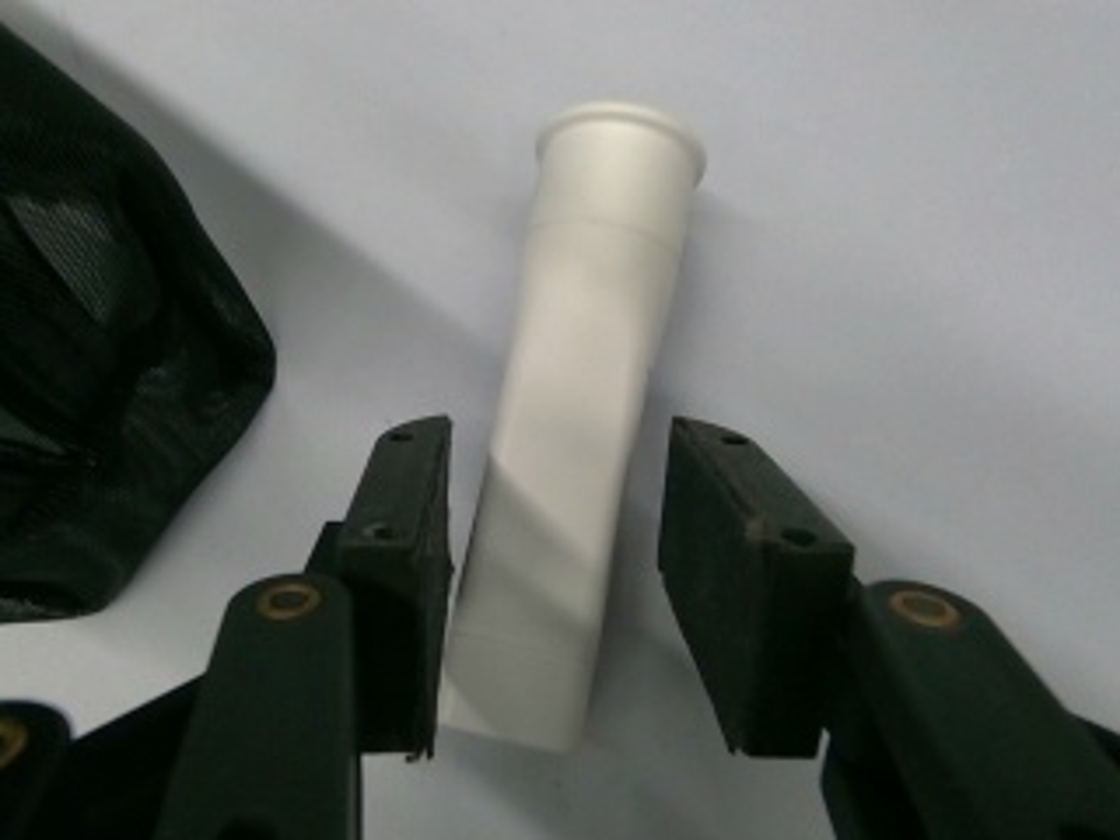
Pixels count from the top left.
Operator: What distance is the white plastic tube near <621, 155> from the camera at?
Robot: 4.3 inches.
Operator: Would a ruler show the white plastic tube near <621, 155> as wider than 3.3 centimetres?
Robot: No.
